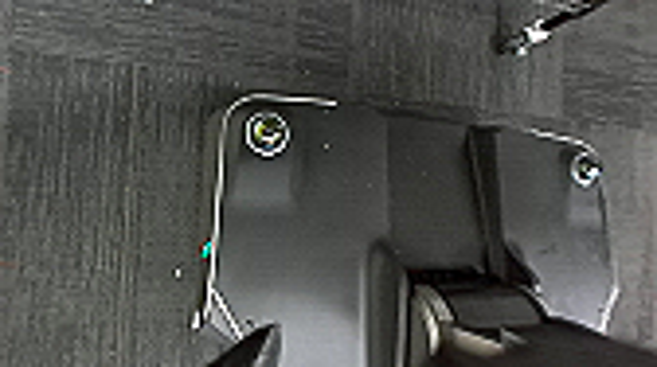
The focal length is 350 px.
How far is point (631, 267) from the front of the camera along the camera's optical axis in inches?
39.74

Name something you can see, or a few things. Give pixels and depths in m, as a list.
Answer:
- floor (99,146): 0.616 m

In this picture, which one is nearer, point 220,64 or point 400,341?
point 400,341

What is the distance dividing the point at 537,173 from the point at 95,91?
768 mm

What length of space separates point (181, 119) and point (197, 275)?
11.64 inches

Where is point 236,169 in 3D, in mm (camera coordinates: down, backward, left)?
(-28, -426, 106)

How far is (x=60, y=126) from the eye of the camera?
23.56 inches

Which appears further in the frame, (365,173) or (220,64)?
(220,64)

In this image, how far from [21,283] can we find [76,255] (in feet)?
0.287

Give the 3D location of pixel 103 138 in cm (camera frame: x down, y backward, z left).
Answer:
(-9.7, -61.8, 39.0)

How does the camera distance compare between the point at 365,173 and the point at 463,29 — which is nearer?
the point at 365,173

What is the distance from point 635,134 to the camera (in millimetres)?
1029

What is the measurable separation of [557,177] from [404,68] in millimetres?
405

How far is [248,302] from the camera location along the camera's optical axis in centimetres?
40.6

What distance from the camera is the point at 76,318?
0.594m

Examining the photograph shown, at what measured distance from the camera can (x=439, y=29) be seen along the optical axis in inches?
33.20

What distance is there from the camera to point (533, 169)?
0.567 m

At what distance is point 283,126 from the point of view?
17.33 inches
